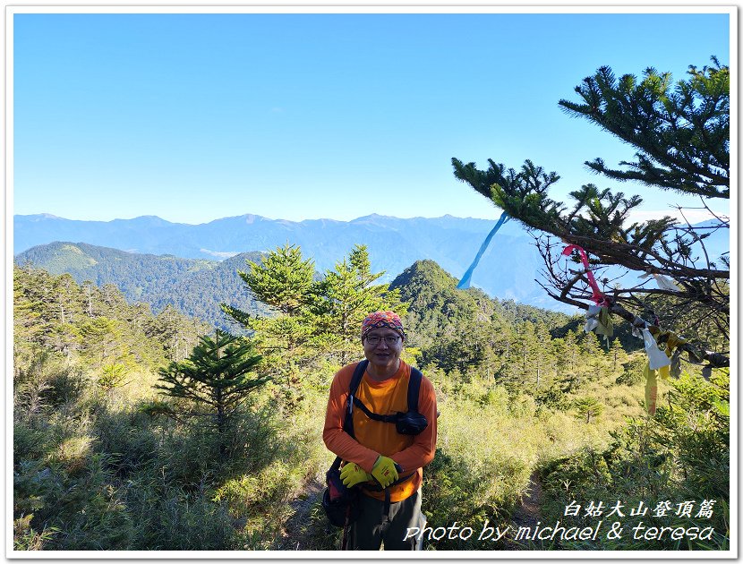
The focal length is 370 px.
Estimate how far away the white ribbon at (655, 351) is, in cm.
293.6
